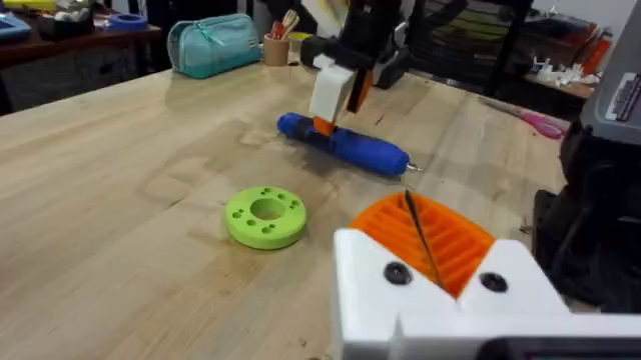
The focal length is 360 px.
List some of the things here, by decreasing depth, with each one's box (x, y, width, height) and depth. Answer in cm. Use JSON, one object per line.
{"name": "black mesh chair", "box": [407, 0, 126, 96], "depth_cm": 150.8}
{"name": "blue tape roll", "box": [108, 14, 40, 17], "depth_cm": 124.7}
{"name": "brown cup", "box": [263, 34, 26, 32], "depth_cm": 84.5}
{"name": "pink scissors", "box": [480, 98, 87, 41], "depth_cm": 77.8}
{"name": "teal pencil case", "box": [167, 14, 94, 64], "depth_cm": 71.5}
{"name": "blue electric screwdriver", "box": [277, 113, 143, 63], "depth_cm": 51.3}
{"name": "green round disc", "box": [224, 187, 82, 63], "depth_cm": 41.8}

